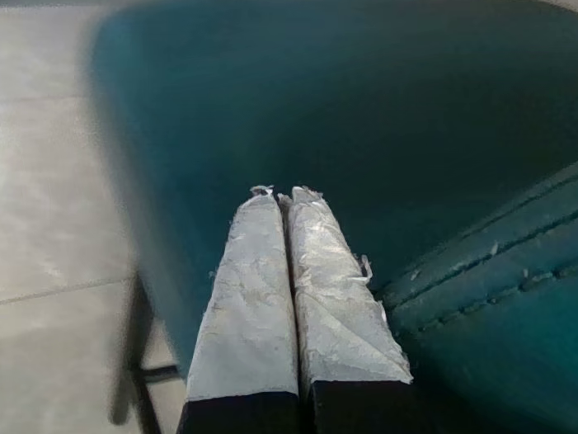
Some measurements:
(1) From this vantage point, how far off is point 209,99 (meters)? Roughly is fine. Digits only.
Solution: 0.27
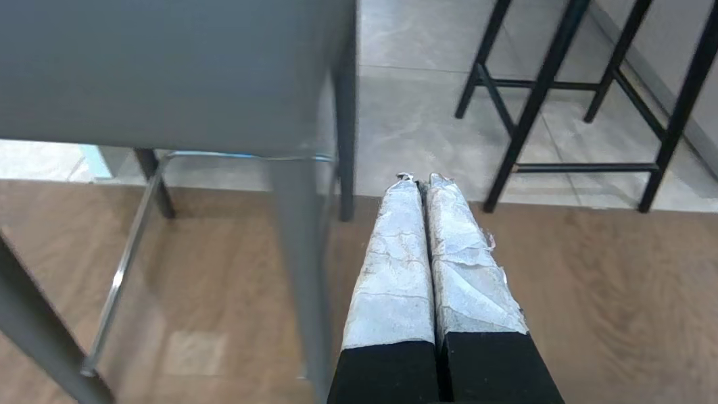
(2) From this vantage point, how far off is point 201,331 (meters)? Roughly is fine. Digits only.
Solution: 0.79
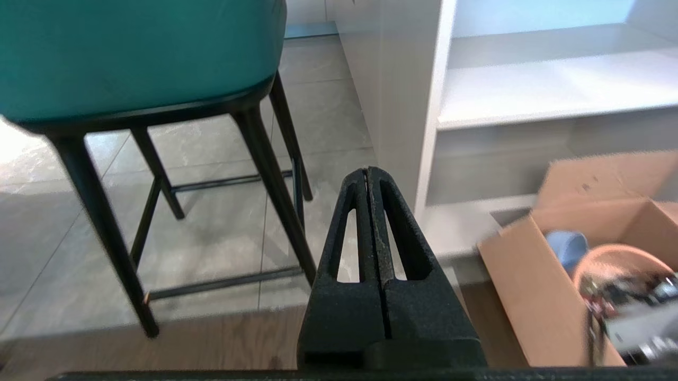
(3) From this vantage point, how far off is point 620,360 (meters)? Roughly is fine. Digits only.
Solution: 0.47
